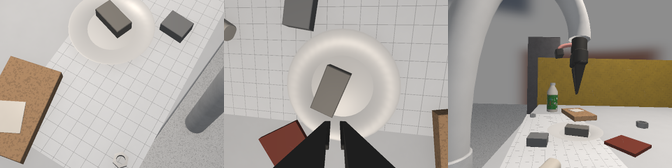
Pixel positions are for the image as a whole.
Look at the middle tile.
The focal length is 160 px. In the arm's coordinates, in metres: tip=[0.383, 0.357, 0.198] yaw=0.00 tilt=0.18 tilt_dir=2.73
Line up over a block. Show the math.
Block: pixel (330, 90)
Spot straight below the gripper: (347, 90)
Gap right in the picture: about -0.023 m
Gap up in the picture: about 0.006 m
Picture right, in the arm's axes = (cos(yaw), sin(yaw)) = (cos(0.00), sin(0.00)) = (1.000, 0.000)
Picture up, in the arm's axes = (-sin(yaw), cos(yaw)) = (0.000, 1.000)
Move = gap right * picture right + gap up * picture up = -0.023 * (1.000, 0.000) + 0.006 * (0.000, 1.000) = (-0.023, 0.006) m
Target = tip + move = (0.383, 0.357) + (-0.023, 0.006) = (0.360, 0.363) m
Length of the move = sqrt((-0.023)^2 + 0.006^2) = 0.024 m
Lined up before the move (within 0.02 m)? 0.024 >= 0.02, so no
